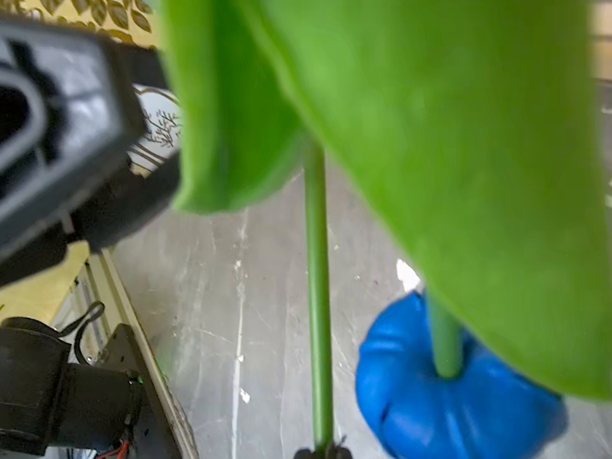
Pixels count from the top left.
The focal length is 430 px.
Operator: If I'm looking through this camera, how far away is point (209, 411) in m?
Robot: 0.33 metres
Operator: If I'm looking through this camera, how far away is point (62, 80) in m?
Robot: 0.06 metres
Operator: If I'm looking through this camera, how far away is point (103, 330) in m?
Robot: 0.48 metres
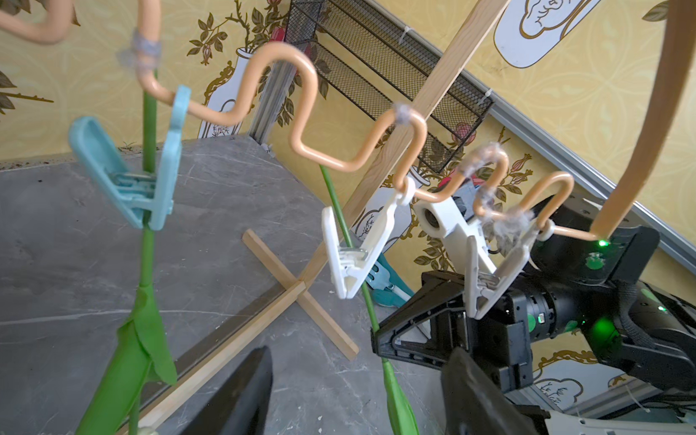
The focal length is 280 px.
Operator: If I'm looking through this camera, how far away is point (180, 266) in m?
Robot: 0.43 metres
Operator: If I'm looking through this camera, how far away is point (565, 291) in m?
Robot: 0.23 metres
Operator: If I'm looking through this camera, how far away is point (187, 317) in m?
Robot: 0.38 metres
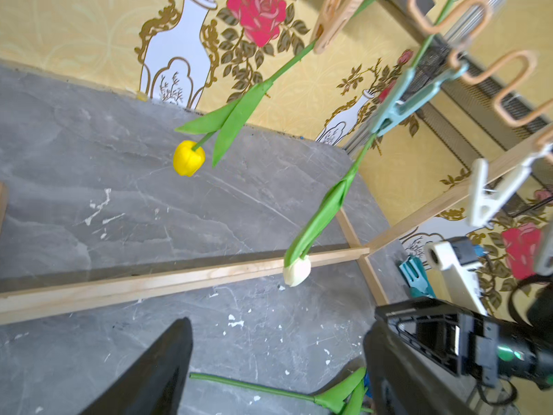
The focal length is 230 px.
Operator: If I'm looking through this camera, how far away is point (351, 400) in m?
Robot: 0.35 metres
Operator: If I'm looking through this camera, how far away is point (547, 209) in m?
Robot: 0.54 metres
Operator: If I'm looking through this camera, how far away is point (376, 254) in m?
Robot: 0.62 metres
